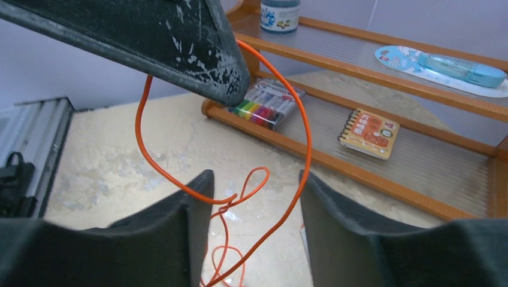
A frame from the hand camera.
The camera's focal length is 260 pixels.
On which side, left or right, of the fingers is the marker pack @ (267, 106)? right
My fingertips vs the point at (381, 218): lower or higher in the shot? higher
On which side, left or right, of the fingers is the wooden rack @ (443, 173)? right
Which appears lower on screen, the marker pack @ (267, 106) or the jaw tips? the jaw tips
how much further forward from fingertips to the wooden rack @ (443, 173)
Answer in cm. 14.4 cm
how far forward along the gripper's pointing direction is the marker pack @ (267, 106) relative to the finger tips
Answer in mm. 286 mm
